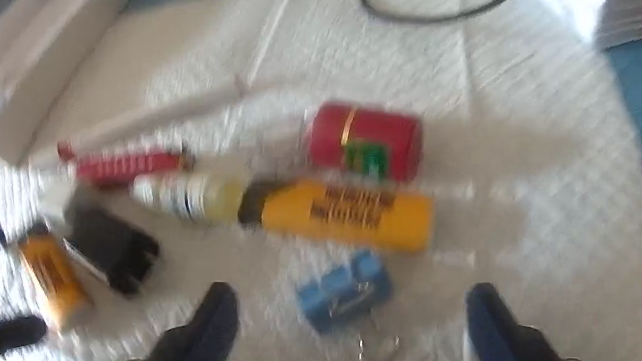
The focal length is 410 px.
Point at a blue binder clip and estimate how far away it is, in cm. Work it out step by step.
Position in the image: (354, 285)
Edge pixels: (305, 316), (385, 268)
Span in the image = sqrt((385 - 305)^2 + (316 - 268)^2) = 93 px
Actual span ≈ 3.2 cm
Distance from the camera = focal length * actual span / span in the image = 410 * 3.2 / 93 = 14.1 cm
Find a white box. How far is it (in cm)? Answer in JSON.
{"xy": [23, 57], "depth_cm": 33.7}
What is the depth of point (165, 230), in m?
0.176
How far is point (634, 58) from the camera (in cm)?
18.6
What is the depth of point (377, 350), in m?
0.133
